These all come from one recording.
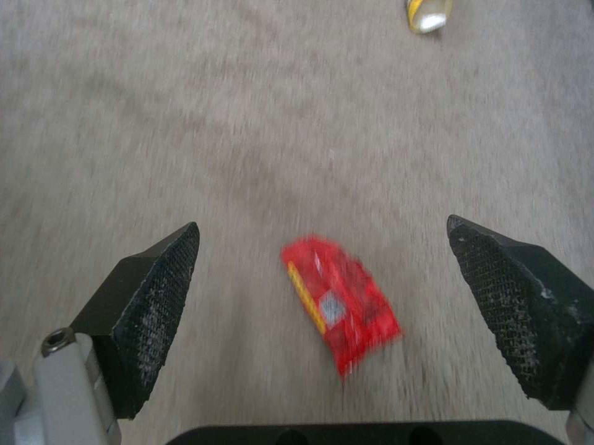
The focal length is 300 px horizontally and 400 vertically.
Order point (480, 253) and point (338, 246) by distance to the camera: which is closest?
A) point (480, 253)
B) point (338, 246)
A)
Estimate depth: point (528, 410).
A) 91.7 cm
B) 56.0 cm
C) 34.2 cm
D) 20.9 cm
D)
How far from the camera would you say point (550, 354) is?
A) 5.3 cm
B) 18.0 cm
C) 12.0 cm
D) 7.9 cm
D)
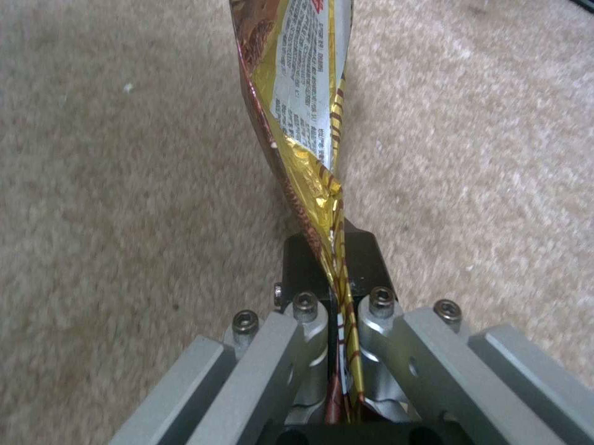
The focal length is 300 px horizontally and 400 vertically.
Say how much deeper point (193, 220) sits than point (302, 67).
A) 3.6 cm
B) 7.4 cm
A)
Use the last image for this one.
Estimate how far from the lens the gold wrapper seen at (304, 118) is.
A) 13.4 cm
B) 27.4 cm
A)
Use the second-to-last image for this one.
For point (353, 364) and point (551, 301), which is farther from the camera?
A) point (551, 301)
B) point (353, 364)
B)
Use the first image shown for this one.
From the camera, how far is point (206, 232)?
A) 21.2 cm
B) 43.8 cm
A)
